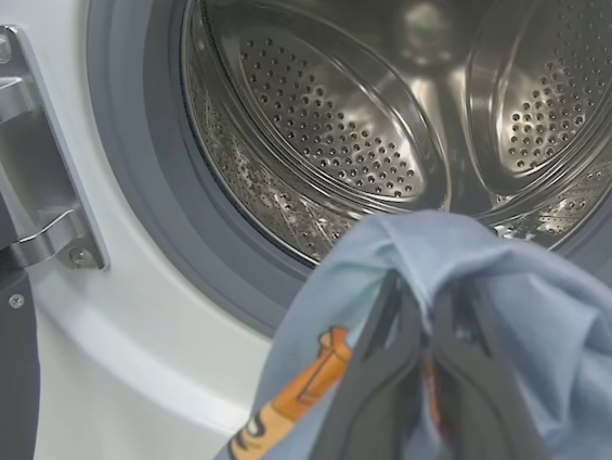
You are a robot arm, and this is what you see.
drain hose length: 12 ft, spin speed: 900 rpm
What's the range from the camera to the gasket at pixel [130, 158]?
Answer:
Looks like 31.6 cm.
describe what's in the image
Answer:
A dark two-fingered gripper holds a light blue cloth with an orange print in front of an open front-loading washer.
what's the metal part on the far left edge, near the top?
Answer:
It's a metal door hinge on the front of the washing machine.
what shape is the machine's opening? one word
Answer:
Round
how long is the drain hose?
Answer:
The drain hose is 12 ft long.
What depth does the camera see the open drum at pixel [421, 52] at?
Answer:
Estimated at 55.9 cm.
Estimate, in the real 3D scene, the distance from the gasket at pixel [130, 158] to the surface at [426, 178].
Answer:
Just about 42.1 cm.
